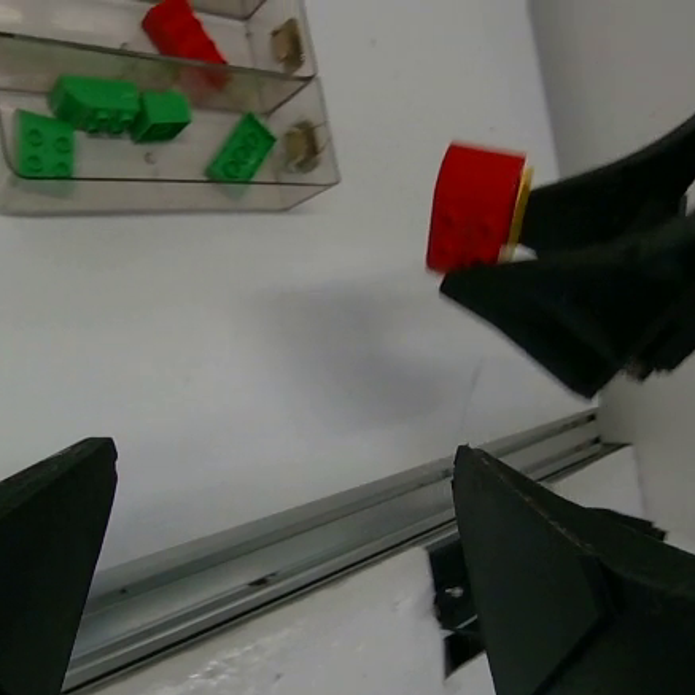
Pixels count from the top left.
Between the green lego at pixel column 250, row 142 and the red lego at pixel column 481, row 182, the end effector is closest to the red lego.
Measured along the approach axis, the fingertips are short of the green brick at pixel column 45, row 139 by 266 mm.
The left-right offset of the green brick at pixel column 45, row 139 with respect to the end effector is 151 mm to the left.
